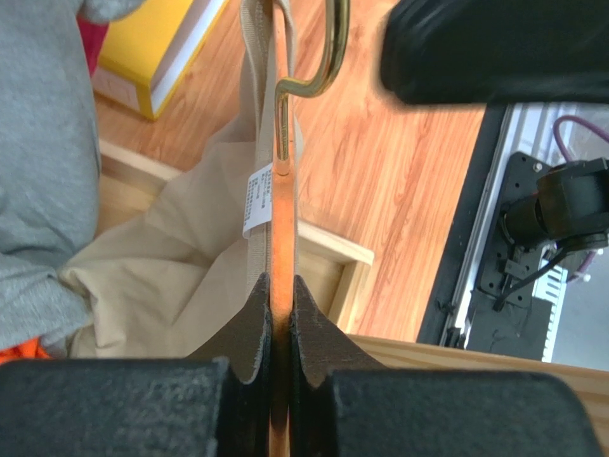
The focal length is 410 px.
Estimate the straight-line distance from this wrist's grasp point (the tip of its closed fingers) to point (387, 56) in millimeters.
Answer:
100

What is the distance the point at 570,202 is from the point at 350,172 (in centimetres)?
23.1

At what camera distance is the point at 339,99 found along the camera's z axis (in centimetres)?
53.1

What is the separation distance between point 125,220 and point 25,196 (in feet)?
0.37

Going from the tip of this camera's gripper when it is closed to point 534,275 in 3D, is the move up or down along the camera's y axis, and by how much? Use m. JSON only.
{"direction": "down", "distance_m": 0.036}

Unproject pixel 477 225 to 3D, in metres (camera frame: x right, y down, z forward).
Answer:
(0.220, -0.004, 0.535)

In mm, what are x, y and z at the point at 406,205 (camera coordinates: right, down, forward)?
(126, -28, 518)

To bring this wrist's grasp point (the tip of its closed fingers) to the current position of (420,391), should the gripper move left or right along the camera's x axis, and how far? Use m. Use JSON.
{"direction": "right", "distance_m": 0.017}

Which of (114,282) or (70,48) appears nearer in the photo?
(70,48)

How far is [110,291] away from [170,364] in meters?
0.34

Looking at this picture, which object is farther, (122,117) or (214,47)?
(214,47)

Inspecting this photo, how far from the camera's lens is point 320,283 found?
1.532 ft

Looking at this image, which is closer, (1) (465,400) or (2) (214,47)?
(1) (465,400)

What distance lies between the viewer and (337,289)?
1.510 ft

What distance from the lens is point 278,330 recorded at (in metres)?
0.10

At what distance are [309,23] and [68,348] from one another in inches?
18.77

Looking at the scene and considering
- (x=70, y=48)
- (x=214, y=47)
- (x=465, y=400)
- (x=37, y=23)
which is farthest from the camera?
(x=214, y=47)

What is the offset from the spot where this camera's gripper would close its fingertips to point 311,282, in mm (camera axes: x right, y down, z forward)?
(15, 41, 316)

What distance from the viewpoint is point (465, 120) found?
1.862ft

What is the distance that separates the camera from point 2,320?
0.28 meters

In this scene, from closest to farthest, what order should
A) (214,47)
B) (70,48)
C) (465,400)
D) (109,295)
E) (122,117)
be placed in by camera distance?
1. (465,400)
2. (70,48)
3. (109,295)
4. (122,117)
5. (214,47)

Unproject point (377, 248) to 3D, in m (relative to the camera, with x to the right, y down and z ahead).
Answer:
(0.086, 0.024, 0.497)

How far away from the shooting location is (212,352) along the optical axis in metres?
0.08

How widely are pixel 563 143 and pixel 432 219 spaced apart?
0.23m

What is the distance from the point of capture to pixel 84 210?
13.15 inches

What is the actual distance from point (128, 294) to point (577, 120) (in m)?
0.63

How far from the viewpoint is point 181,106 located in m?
0.48
